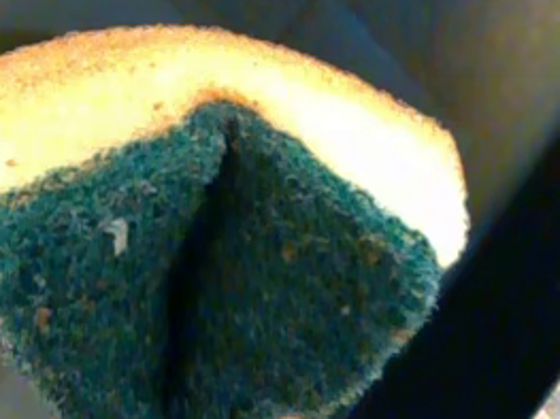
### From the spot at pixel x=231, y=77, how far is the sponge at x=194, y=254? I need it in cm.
2 centimetres

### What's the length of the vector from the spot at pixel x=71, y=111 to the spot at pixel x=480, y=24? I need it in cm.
14 centimetres

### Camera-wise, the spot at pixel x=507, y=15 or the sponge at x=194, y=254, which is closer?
the sponge at x=194, y=254

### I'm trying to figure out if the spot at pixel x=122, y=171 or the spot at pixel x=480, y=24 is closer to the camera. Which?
the spot at pixel x=122, y=171

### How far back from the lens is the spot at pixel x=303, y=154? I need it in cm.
6 centimetres

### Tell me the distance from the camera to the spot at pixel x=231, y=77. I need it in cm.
7 centimetres

